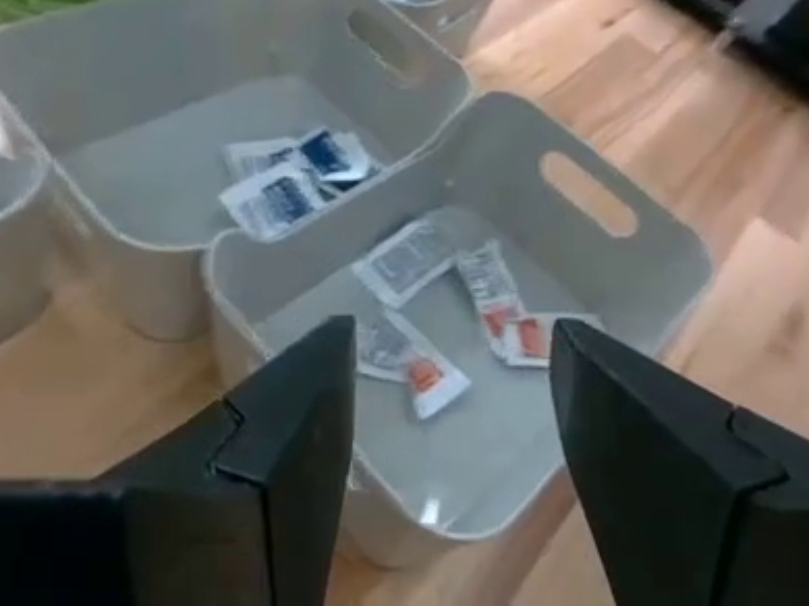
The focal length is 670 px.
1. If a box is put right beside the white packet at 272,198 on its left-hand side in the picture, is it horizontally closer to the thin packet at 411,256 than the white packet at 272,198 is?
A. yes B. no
B
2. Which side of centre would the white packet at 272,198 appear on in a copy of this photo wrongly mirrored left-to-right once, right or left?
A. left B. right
B
